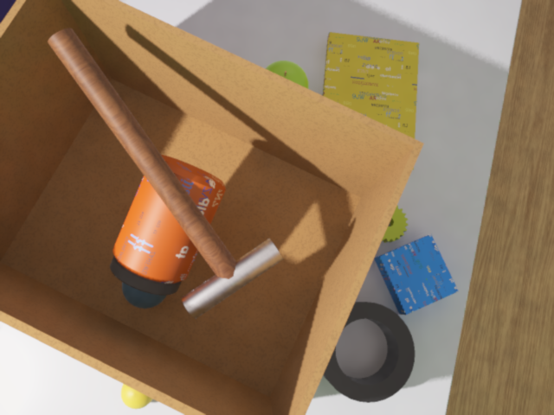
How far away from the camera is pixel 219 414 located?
39.7cm

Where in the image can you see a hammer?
(164, 182)

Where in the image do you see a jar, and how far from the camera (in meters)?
[159,236], 0.477 meters

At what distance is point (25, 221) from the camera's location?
61.5cm

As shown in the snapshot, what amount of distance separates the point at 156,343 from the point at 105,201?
0.200 meters

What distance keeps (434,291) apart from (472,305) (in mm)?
778

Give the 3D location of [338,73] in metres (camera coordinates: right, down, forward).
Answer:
(0.088, -0.191, 0.666)

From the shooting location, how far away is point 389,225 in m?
0.639

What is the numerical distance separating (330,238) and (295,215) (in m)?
0.055

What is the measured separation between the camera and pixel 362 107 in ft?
2.156

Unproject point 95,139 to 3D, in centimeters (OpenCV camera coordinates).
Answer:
(-24.7, -9.3, 64.1)

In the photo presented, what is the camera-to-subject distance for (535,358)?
4.141ft

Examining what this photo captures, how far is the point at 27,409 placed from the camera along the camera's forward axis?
1.882ft

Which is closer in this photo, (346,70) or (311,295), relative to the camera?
(311,295)

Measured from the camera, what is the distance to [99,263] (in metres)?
0.609

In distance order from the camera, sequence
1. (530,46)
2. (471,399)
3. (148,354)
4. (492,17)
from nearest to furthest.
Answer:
(148,354) → (492,17) → (471,399) → (530,46)

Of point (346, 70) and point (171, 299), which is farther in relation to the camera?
point (346, 70)

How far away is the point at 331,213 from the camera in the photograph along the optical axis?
63.7 centimetres

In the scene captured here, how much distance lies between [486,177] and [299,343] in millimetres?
353
